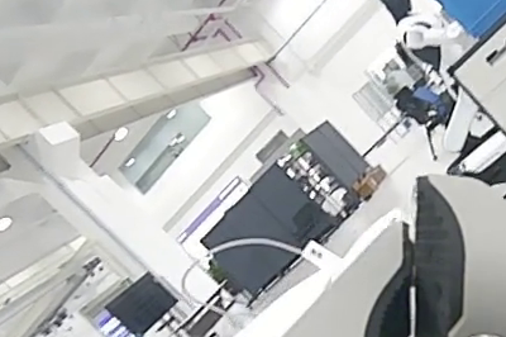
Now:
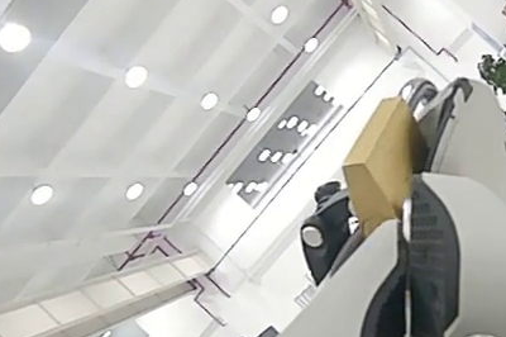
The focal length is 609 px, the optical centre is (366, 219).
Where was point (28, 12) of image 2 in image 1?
out of view
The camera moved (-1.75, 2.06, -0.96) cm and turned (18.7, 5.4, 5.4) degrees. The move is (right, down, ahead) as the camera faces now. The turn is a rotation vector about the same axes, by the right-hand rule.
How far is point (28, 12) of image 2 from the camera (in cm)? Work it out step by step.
In image 1: out of view, so can't triangulate
Depth ≈ 447.4 cm
